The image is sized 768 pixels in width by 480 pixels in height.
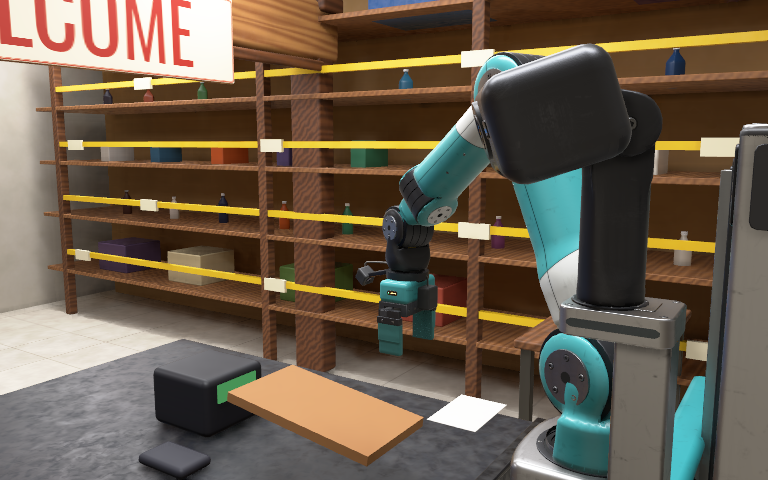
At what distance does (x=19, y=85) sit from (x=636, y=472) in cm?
723.9

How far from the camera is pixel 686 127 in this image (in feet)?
12.951

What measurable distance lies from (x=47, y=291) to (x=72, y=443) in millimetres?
5779

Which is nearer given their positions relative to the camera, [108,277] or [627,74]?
[627,74]

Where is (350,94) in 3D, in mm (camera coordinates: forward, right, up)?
(4277, -218, 948)

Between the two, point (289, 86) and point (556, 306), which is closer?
point (556, 306)

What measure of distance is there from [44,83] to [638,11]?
562.6 cm

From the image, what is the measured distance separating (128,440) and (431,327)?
1.036 m

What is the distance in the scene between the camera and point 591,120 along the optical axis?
0.379 meters

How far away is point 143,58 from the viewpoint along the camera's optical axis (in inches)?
125.44

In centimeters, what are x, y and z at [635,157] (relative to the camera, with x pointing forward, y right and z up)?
(42.1, 16.1, 5.3)

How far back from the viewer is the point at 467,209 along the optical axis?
189.12 inches

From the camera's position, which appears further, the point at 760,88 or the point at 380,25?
the point at 380,25

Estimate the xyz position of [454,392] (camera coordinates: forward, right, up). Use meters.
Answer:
(4.399, 0.473, -1.022)

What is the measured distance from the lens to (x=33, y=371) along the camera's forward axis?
15.739ft

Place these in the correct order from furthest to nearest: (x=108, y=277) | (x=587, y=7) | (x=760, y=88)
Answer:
(x=108, y=277), (x=587, y=7), (x=760, y=88)

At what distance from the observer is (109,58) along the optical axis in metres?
3.034

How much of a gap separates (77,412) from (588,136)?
6.258 ft

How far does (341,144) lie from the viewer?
4377mm

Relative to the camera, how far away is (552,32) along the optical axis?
4312 millimetres

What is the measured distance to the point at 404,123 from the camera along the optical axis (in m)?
5.003

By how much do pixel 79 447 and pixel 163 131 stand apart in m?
5.277

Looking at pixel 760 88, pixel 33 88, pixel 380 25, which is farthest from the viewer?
pixel 33 88
